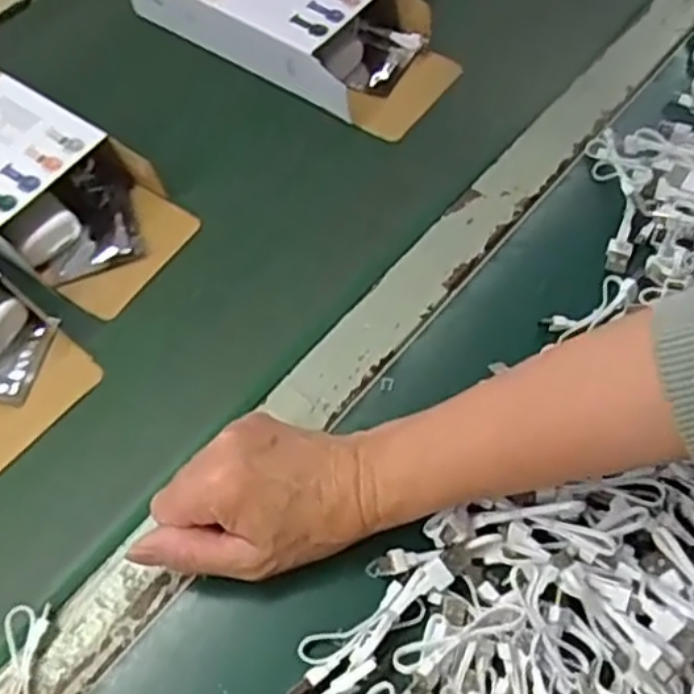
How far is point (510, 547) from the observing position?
396 mm

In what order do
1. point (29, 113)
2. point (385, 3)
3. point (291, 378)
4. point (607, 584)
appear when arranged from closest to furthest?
1. point (607, 584)
2. point (291, 378)
3. point (29, 113)
4. point (385, 3)

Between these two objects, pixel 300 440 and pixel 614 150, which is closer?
pixel 300 440

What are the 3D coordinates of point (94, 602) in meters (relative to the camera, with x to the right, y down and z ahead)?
(-0.128, 0.129, 0.407)

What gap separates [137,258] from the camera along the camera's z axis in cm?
51.3

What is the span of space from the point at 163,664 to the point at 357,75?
423mm

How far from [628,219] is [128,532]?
347 millimetres

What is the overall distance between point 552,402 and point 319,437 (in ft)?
0.40

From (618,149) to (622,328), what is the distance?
0.731ft

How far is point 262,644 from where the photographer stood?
1.296 ft

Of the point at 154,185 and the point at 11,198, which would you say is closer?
the point at 11,198

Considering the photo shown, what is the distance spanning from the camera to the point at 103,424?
0.55 m

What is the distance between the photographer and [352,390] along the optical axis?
46.2cm

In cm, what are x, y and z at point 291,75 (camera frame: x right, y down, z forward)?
(-4.0, -19.4, 56.8)

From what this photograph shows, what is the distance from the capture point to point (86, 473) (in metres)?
0.54

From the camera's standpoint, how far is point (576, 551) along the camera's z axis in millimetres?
388

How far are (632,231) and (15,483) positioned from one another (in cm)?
42.8

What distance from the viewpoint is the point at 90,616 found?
1.326ft

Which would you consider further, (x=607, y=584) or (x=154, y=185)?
(x=154, y=185)

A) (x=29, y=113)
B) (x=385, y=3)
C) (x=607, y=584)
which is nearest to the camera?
(x=607, y=584)

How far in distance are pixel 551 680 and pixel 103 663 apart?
21.4cm

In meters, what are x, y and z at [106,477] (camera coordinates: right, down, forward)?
(-0.164, 0.089, 0.545)

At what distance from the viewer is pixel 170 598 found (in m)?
0.41
